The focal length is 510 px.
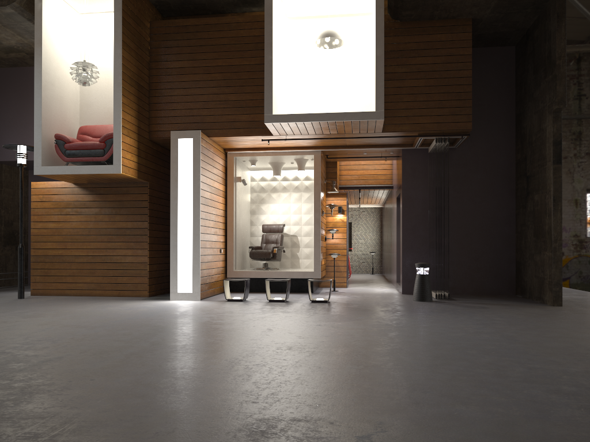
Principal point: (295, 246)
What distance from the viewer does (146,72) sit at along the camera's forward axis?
974 centimetres

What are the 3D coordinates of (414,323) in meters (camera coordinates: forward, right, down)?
(6.41, 1.50, 0.96)

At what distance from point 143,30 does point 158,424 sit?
28.8 feet

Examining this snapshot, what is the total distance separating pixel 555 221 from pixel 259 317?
203 inches

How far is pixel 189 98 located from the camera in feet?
32.0

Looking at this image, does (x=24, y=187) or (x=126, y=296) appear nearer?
(x=126, y=296)

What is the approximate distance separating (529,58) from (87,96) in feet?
27.8

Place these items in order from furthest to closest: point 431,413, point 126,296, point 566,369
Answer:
point 126,296 > point 566,369 > point 431,413

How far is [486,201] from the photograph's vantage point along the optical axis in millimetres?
10420

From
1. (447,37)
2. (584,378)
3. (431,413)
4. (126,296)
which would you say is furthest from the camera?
(126,296)

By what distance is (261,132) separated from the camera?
9585mm

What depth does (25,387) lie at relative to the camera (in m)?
3.39

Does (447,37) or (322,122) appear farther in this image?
(447,37)

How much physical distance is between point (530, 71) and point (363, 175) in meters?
5.14

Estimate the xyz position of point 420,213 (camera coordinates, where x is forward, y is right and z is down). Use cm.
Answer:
(1058, 261, -69)

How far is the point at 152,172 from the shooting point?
10041 mm

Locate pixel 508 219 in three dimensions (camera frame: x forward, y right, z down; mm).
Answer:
(10366, 4336, -548)

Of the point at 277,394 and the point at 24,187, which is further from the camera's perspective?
the point at 24,187

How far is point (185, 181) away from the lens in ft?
30.4

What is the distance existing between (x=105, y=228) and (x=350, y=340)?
6.56 m

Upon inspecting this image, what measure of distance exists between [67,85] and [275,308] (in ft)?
19.5

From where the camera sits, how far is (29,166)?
12343 millimetres

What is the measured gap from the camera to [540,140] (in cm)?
894
